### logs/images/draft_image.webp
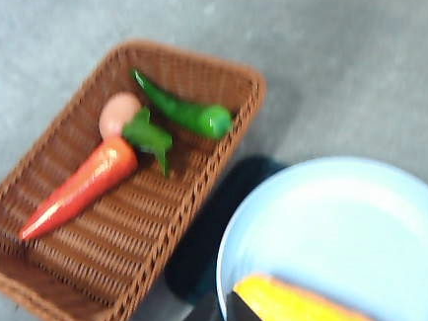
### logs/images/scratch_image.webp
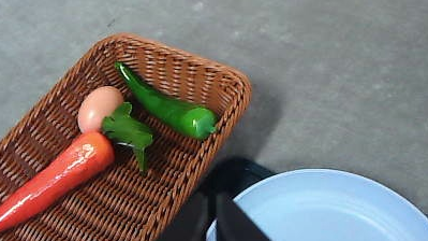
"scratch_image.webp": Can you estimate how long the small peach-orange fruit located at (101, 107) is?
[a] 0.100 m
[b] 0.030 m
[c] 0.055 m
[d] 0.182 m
c
